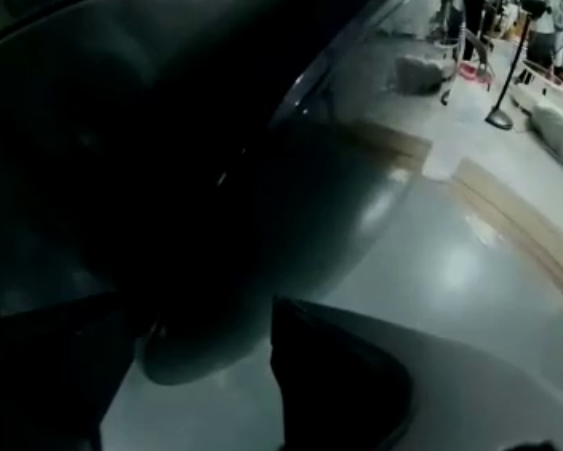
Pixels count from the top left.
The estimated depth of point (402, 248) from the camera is 31.5in.
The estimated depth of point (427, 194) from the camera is 37.3in.
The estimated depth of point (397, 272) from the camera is 29.7in.
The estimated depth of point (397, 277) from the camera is 29.5in.
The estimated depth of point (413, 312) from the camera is 27.4in.
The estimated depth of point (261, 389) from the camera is 23.3in.
